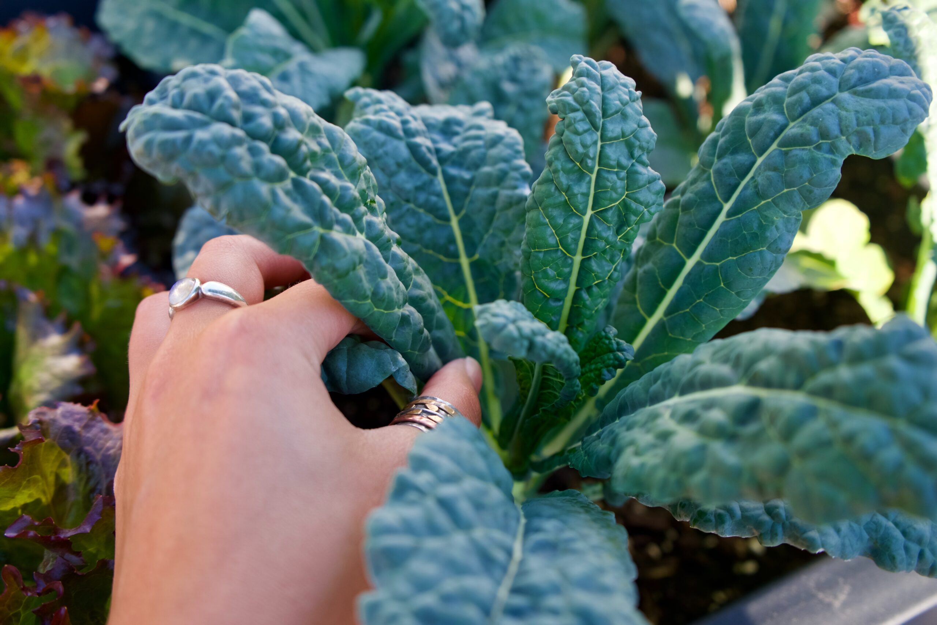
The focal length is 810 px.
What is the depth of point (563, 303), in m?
0.254
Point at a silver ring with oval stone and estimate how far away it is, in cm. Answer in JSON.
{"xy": [200, 291], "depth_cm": 23.2}
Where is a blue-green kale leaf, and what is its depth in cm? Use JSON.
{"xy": [290, 197], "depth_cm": 20.2}
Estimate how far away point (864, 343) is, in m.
0.171
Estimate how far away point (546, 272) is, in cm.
24.6
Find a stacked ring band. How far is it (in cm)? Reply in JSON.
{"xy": [425, 413], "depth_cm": 22.6}
